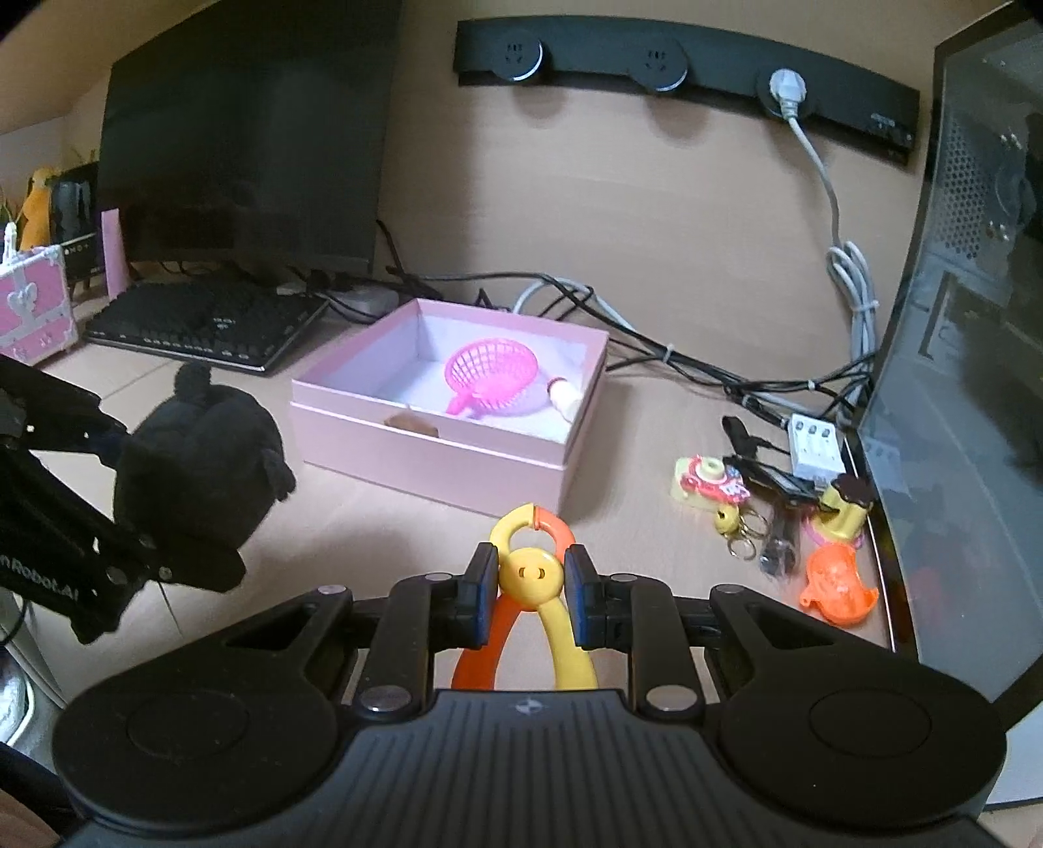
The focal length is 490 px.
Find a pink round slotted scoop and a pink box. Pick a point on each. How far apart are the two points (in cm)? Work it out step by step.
Pink round slotted scoop: pixel (487, 375), depth ≈ 41.9 cm
Pink box: pixel (367, 410), depth ≈ 30.0 cm
Offset in the image plane ≈ 7.7 cm
Depth offset = 41.9 − 30.0 = 11.9 cm
Total distance = √(offset in the image plane² + depth offset²) = √(7.7² + 11.9²) = 14.2 cm
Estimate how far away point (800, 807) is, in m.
0.033
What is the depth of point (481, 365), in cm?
43.0
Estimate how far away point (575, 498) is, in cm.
33.5
